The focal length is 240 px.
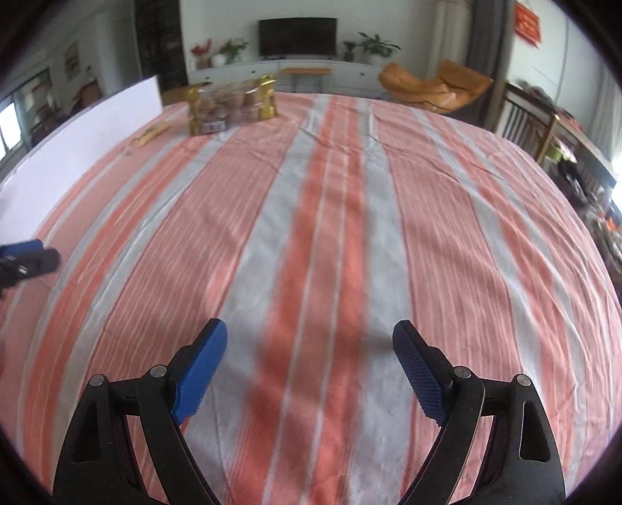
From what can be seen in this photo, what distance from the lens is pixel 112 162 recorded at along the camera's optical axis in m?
0.27

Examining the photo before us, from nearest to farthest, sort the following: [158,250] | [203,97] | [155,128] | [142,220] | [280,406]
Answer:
1. [280,406]
2. [158,250]
3. [142,220]
4. [203,97]
5. [155,128]

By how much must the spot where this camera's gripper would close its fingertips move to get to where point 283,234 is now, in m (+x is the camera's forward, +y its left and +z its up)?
(0.036, 0.017, 0.052)

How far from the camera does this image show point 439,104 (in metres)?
1.20

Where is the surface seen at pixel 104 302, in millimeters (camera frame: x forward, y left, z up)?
(125, 147, -32)

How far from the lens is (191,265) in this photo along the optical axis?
148 millimetres

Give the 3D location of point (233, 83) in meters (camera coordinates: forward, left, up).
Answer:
(0.249, 0.100, 0.234)

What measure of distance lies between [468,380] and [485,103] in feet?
8.59

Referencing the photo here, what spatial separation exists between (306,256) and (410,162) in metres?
0.17

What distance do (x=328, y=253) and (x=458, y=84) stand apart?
2198 mm

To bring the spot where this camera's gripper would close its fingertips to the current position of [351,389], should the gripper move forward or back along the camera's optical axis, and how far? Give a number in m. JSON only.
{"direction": "back", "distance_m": 0.026}

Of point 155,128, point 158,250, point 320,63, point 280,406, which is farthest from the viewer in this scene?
point 320,63

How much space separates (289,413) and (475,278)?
5.86 inches

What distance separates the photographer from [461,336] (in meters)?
0.12

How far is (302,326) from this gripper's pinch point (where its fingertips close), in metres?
0.006

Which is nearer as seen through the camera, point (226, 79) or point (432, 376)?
point (432, 376)

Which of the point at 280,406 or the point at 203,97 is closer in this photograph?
the point at 280,406

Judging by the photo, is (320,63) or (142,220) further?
(320,63)

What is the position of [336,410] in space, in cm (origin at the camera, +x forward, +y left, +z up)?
(9.6, -1.3, -7.2)

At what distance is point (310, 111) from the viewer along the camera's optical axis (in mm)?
333

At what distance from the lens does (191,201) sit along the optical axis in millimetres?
191

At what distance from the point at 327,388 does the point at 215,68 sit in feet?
10.45

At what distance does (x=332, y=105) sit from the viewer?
1.187 ft

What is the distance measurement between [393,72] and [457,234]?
1.99m

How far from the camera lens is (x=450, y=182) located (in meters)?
0.22

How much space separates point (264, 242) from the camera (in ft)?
0.53

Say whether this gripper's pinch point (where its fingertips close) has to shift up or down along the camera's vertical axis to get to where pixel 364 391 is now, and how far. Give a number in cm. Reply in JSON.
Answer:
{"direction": "down", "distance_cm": 2.9}
